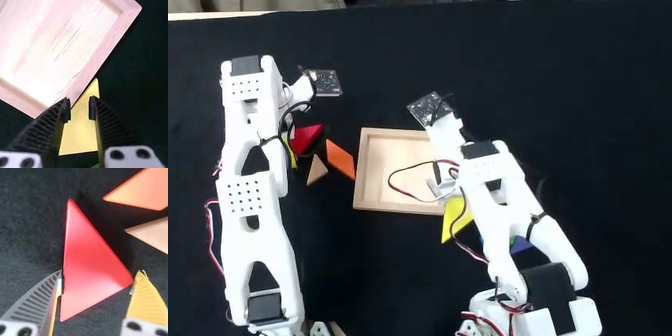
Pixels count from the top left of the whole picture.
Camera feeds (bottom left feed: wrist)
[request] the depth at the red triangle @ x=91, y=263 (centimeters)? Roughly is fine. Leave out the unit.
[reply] 11
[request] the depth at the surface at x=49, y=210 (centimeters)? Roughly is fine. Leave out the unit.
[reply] 11
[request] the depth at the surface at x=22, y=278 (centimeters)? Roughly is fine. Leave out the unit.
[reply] 13
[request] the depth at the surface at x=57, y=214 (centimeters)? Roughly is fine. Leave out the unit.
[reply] 11
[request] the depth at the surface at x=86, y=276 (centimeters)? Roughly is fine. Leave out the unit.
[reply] 12
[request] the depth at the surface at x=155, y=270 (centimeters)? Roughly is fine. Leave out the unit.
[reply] 13
